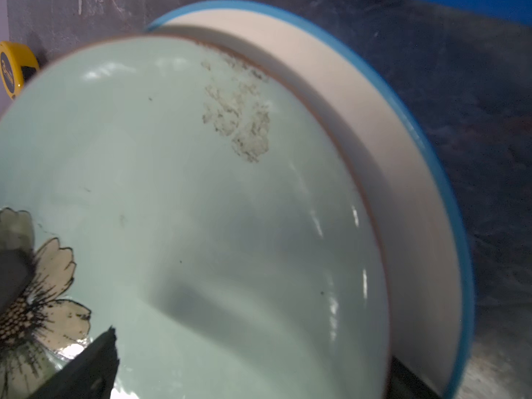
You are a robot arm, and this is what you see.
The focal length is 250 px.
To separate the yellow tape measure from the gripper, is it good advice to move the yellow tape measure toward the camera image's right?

No

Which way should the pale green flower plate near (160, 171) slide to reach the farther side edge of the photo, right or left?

Right

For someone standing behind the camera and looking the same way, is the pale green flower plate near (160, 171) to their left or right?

Left

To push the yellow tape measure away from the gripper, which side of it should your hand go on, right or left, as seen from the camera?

Right

